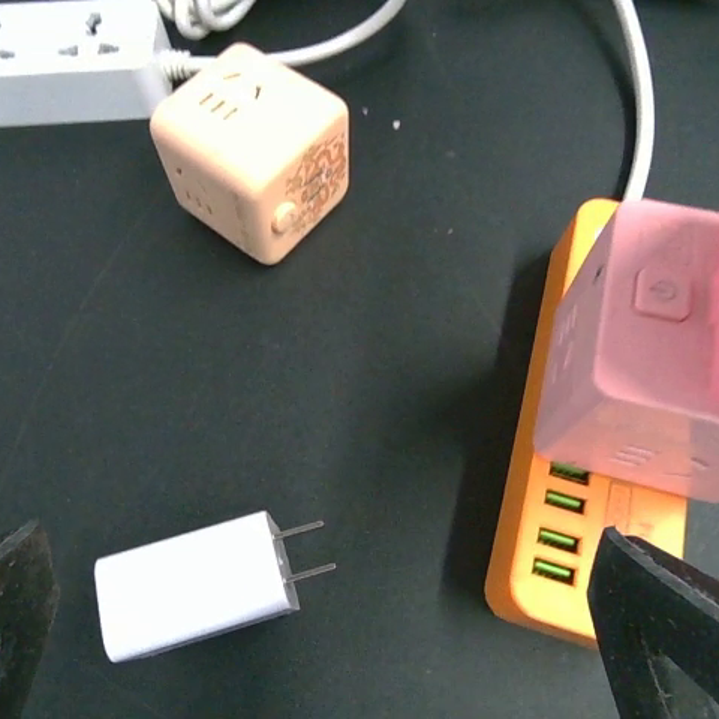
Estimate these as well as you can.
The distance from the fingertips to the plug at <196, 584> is 0.08 m.
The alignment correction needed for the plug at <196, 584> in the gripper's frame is 0.04 m left and 0.05 m down.
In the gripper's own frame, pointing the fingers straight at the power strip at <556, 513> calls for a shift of 0.07 m right and 0.05 m down.
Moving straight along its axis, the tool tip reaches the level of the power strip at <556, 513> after 0.07 m.
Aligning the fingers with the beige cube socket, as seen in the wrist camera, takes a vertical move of 0.05 m up.
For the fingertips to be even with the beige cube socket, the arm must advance 0.15 m.
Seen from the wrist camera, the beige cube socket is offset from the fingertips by 0.03 m left.
